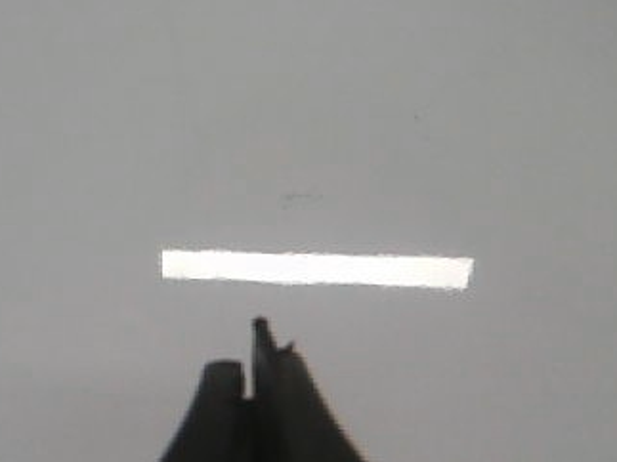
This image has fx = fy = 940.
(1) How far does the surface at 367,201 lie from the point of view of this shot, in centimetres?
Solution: It's 34.6 cm away.
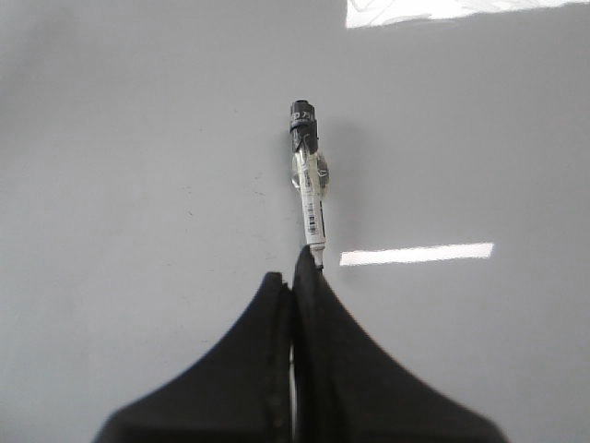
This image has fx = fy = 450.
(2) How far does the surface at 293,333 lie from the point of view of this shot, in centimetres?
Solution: It's 11.0 cm away.
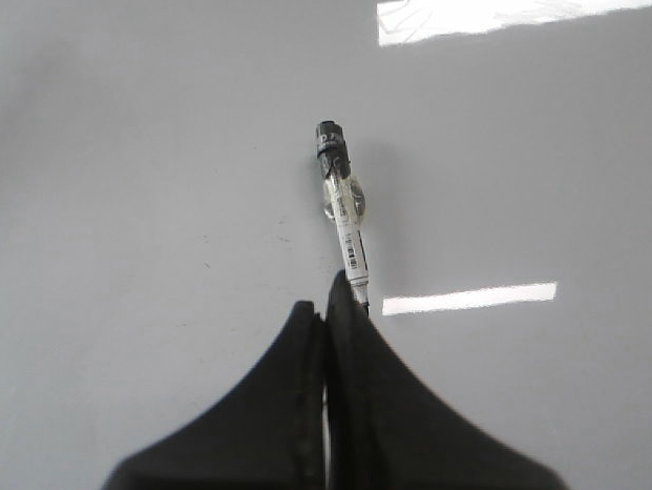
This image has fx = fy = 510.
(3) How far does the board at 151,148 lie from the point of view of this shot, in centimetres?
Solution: It's 38.3 cm away.
